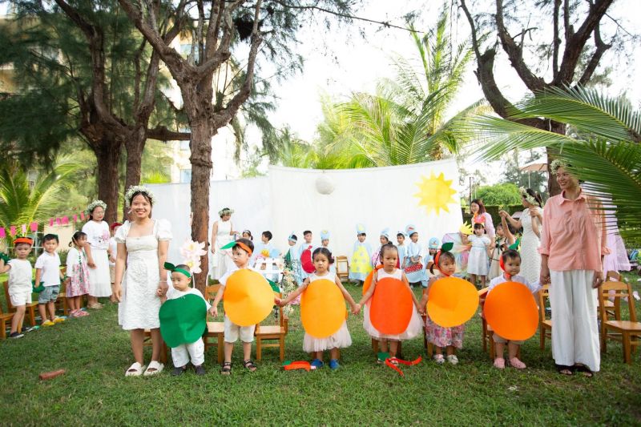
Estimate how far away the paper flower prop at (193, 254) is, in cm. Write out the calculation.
Edges: (191, 240), (191, 273)
Physical size ≈ 30.1 cm
Size in the image = 273 − 240 = 33 px
Focal length ≈ 420 px
Distance = focal length × physical size ÷ size in the image = 420 × 30.1 ÷ 33 = 383.1 cm
